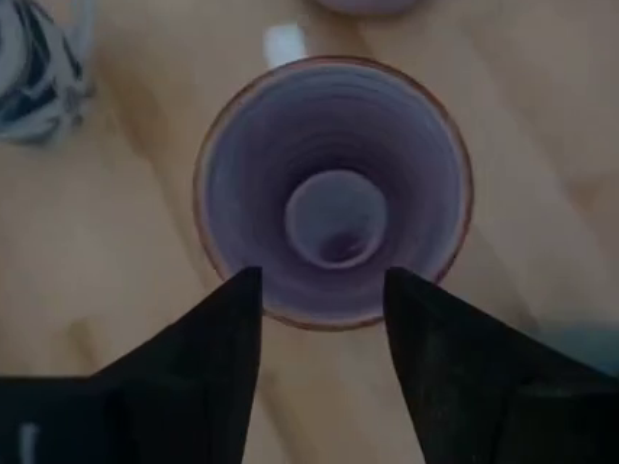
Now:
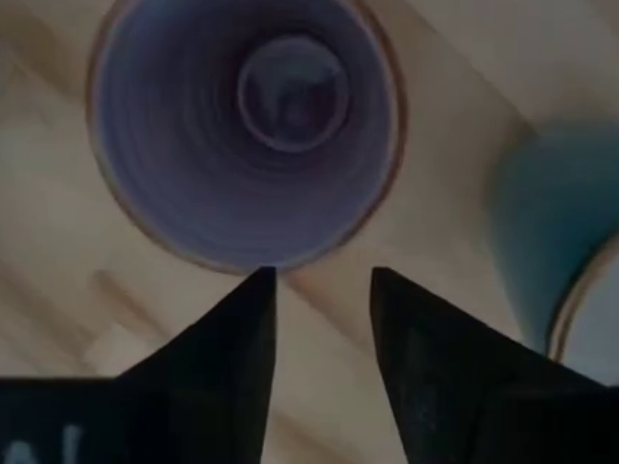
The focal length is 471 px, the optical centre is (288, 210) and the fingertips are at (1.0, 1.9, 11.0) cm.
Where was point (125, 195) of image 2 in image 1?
[207, 228]
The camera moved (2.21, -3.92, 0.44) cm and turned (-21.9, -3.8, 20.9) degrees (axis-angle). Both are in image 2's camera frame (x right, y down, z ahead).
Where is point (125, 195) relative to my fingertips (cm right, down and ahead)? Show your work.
In image 1: (207, 228)
Lens distortion: small
With the camera's turn undone = (207, 228) rotated by (21.9, 3.8, -20.9) degrees = (214, 70)
Shift in y = 70 - 195 = -125 px
Pixels from centre = 70 - 210 = -140 px
Depth = (focal length * move down - pixels from centre * move ahead) / shift = (471 * (-3.92) - (-140) * 0.44) / (-125) = (-1846.32 - (-61.6)) / (-125) = -1784.72 / (-125) = 14.3 cm
Right of the camera = (x - centre x) * depth / focal length = (125 - 288) * 14.3 / 471 = -4.9 cm
Down from the camera = (y - centre y) * depth / focal length = (195 - 210) * 14.3 / 471 = -0.5 cm
From the fingertips = (right, down, depth) - fingertips = (-4.9, -0.5, 14.3) - (1.0, 1.9, 11.0) = (-5.9, -2.4, 3.3) cm
Between the fingers? no
